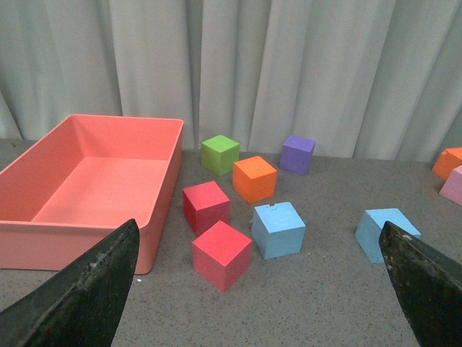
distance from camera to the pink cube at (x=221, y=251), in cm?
38.0

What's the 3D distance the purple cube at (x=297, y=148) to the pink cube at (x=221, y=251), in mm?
332

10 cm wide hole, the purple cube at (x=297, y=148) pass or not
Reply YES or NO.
YES

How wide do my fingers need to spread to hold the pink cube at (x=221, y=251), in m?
0.082

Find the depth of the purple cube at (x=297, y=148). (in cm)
62.6

